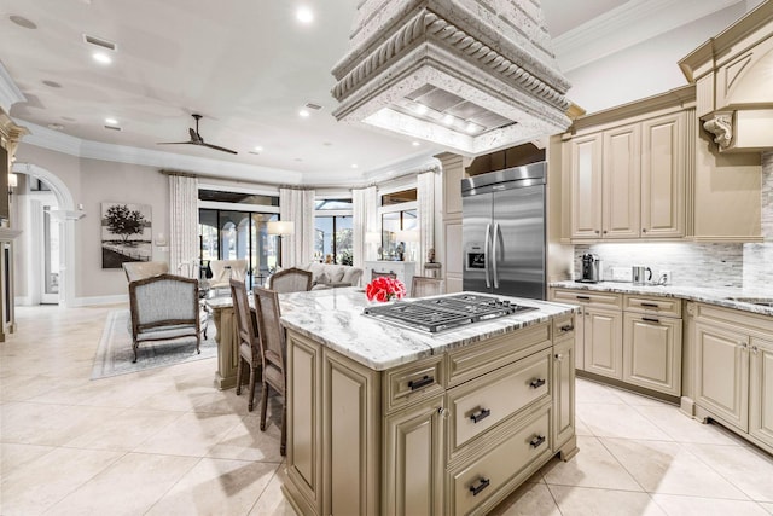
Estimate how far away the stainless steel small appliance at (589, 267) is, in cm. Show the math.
Edge pixels: (590, 252), (590, 282)
True span ≈ 30.1 cm
Span in pixels = 282 - 252 = 30 px
Focal length ≈ 340 px
Distance = focal length · true span / span in pixels = 340 · 30.1 / 30 = 341.1 cm
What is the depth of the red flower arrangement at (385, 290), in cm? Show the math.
Edge pixels: (365, 293), (404, 285)
True span ≈ 26.2 cm
Span in pixels = √((404 - 365)² + (293 - 285)²) = 40 px
Distance = focal length · true span / span in pixels = 340 · 26.2 / 40 = 222.7 cm
